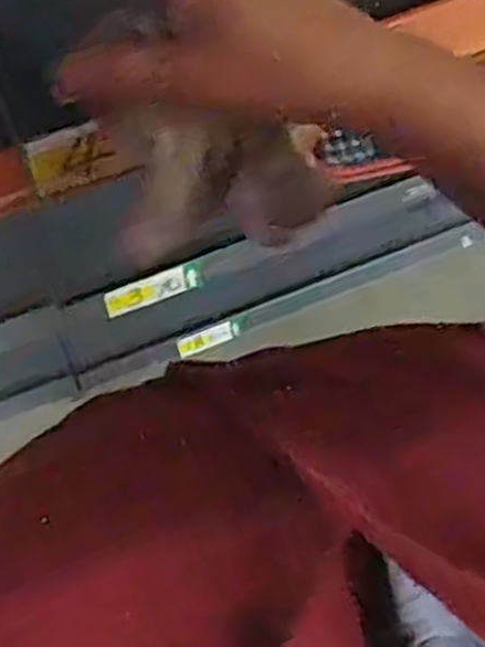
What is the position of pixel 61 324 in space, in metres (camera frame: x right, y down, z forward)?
(-0.185, 0.000, 0.890)

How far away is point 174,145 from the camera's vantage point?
1.190 feet

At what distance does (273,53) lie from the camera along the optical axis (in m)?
0.335

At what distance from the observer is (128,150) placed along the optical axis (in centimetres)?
37.2

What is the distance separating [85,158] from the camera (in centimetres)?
44.4

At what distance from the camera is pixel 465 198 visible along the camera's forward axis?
0.365 meters

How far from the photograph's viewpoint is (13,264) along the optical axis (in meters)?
0.862

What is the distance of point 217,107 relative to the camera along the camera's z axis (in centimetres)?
35.1

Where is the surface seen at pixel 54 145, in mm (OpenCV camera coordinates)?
(-94, -89, 431)

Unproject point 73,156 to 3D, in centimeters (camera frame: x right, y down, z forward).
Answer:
(-8.6, -8.5, 43.9)

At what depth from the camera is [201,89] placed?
1.135 feet

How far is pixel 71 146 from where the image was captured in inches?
17.09
